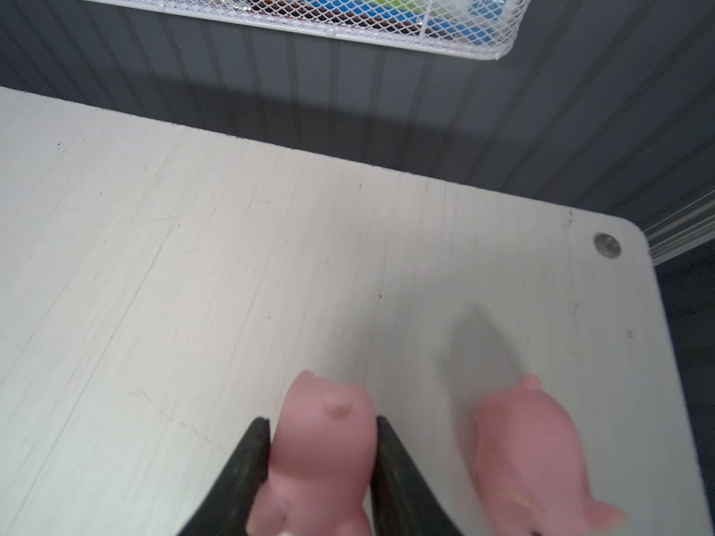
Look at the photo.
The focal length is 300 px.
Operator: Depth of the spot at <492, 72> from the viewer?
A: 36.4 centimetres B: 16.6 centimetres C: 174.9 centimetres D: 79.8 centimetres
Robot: A
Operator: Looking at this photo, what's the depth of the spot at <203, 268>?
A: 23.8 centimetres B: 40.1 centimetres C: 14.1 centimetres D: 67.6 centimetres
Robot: C
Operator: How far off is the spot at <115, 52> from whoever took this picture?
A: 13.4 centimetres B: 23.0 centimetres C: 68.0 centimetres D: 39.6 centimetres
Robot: D
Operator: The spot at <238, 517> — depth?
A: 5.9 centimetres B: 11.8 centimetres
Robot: A
